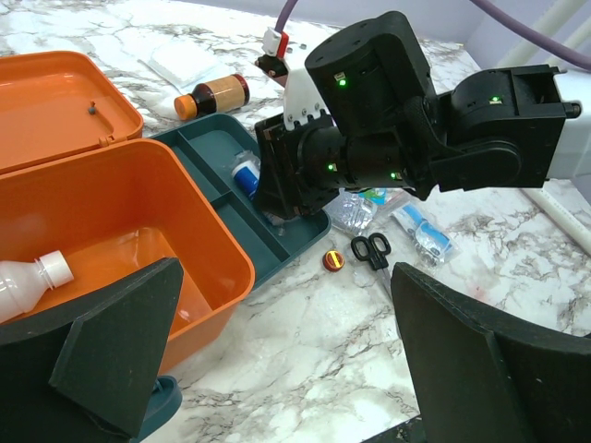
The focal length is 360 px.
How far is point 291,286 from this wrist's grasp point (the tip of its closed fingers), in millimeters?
262

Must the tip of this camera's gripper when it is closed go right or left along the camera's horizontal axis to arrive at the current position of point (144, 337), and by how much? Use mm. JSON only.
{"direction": "left", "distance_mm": 43}

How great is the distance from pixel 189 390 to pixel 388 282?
0.842 feet

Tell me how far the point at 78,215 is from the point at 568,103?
36.9 cm

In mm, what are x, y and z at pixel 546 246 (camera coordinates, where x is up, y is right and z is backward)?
(-35, 417, -602)

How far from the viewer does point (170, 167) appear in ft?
0.978

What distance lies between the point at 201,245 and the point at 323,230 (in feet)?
0.546

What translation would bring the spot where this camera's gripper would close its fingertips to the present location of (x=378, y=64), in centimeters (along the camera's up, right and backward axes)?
(12.1, 5.7, -7.8)

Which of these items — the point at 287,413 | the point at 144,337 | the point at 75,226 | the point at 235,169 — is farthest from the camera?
the point at 235,169

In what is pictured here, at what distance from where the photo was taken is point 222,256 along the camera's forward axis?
292 mm

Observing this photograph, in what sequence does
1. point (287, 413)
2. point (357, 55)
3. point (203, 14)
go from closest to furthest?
point (357, 55) → point (287, 413) → point (203, 14)

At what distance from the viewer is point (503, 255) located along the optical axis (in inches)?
21.82

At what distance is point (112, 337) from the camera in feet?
0.311

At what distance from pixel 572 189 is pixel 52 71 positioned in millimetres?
896

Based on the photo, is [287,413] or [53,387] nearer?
[53,387]

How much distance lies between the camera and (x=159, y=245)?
14.87 inches

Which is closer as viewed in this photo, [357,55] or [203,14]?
[357,55]

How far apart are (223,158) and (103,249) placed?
0.609 feet

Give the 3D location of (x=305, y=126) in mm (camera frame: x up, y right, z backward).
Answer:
(92, 7, -335)

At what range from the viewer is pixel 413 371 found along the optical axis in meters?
0.119

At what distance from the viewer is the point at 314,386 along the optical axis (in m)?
0.358

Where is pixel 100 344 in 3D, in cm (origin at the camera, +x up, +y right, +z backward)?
(-3.0, -4.9, -8.9)

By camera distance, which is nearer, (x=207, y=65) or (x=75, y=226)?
(x=75, y=226)

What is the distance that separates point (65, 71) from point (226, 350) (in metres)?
0.322

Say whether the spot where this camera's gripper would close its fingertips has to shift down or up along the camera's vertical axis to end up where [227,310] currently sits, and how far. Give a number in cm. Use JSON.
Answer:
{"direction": "down", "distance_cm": 4.0}

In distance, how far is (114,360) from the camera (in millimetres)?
97

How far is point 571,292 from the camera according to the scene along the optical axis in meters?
0.562
